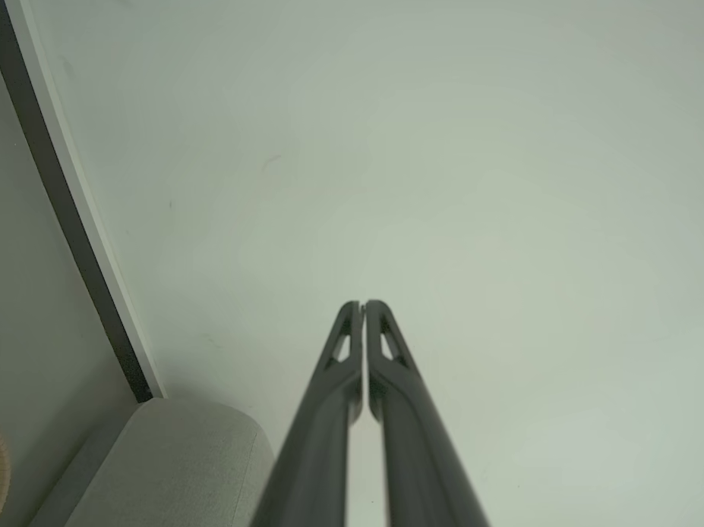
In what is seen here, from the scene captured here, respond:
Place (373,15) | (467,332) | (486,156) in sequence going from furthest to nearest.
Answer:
(467,332), (486,156), (373,15)

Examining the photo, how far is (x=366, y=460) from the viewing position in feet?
2.884

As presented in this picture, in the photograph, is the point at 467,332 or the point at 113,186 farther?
the point at 467,332

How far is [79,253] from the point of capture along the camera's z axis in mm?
650

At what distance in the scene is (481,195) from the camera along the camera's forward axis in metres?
0.599

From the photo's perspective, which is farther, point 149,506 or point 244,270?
point 244,270

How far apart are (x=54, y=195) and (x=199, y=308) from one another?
0.980ft

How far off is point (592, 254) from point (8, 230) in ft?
3.059

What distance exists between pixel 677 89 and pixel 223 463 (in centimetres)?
88.6

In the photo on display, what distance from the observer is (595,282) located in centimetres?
66.9

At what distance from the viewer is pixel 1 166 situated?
51.6 cm

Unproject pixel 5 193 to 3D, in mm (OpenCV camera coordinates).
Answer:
(-499, -101, 521)

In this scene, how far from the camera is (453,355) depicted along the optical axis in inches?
29.87

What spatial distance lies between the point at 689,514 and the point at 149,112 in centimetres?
170.1

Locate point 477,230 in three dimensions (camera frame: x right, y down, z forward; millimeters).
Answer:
(212, -55, 628)

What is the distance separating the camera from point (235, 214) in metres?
0.617

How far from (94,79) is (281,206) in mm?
313

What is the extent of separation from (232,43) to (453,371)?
70.4cm

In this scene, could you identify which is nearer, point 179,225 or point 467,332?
point 179,225

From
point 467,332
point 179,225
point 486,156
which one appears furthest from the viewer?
point 467,332

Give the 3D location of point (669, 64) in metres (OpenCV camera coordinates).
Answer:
(0.440, -0.278, 0.501)

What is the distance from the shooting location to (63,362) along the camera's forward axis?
62.1 centimetres

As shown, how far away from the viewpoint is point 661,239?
622 millimetres
